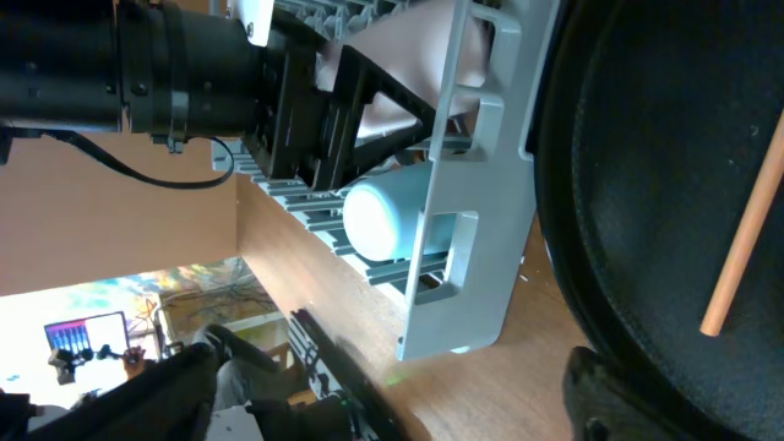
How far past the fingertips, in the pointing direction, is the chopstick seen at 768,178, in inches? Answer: Roughly 4.0 inches.
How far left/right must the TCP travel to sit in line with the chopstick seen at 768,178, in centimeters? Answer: It comes to 17.4 centimeters right.
